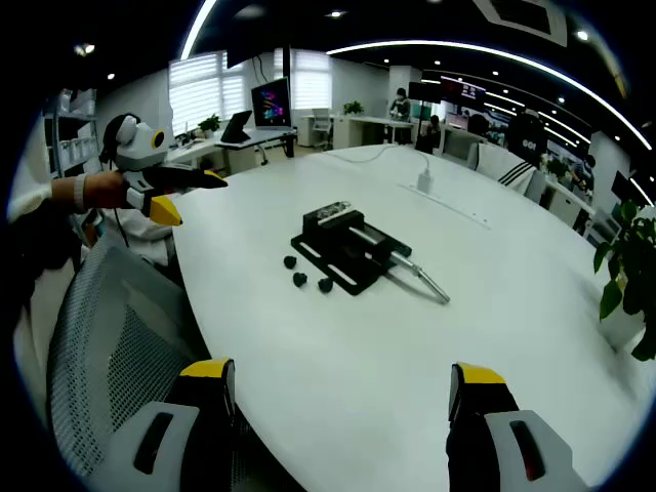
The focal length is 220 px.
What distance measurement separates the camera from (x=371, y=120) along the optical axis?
297.2cm

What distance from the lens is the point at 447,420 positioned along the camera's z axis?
145 millimetres

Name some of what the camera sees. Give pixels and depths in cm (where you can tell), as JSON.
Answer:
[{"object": "mesh chair", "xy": [113, 349]}, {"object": "vise", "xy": [349, 247], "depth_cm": 30.1}]

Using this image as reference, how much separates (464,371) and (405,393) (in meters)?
0.110

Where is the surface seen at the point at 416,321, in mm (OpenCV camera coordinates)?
(91, 72, 238)

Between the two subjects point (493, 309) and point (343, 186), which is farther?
point (343, 186)

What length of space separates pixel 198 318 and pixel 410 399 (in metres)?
0.261

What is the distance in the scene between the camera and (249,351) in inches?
7.99

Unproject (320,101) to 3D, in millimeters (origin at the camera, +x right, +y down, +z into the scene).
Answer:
(-404, -3369, 3730)

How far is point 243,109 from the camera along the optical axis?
10.480ft

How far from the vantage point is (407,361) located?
0.199 m

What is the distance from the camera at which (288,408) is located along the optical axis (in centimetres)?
16.0

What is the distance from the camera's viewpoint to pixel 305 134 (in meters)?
3.951

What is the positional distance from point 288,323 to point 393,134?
4005 mm

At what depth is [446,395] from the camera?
166mm

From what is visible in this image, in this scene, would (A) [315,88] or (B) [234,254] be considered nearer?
(B) [234,254]

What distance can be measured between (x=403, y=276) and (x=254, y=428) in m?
0.261

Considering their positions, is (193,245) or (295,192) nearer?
(193,245)
